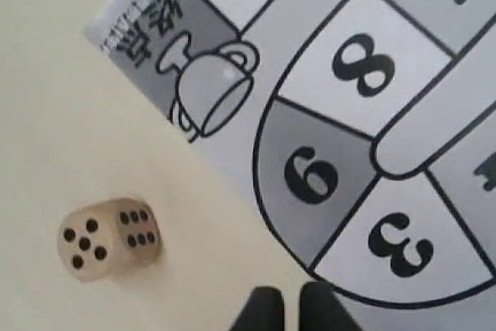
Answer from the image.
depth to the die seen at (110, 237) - 22 centimeters.
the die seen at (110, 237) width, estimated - 3 centimeters.
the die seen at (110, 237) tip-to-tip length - 4 centimeters.
